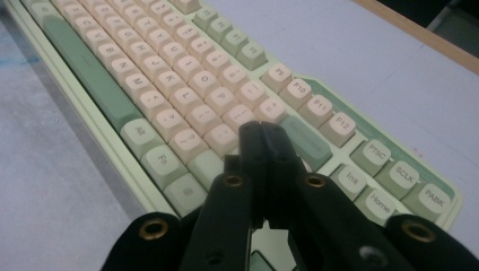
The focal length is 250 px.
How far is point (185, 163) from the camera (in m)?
0.140
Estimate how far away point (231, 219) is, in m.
0.058
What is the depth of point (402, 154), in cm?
16.2
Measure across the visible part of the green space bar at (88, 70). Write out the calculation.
True span: about 1.8 cm
Endpoints: (78, 78), (100, 62)
Apparent span = sqrt((100 - 78)^2 + (78 - 62)^2) = 27 px
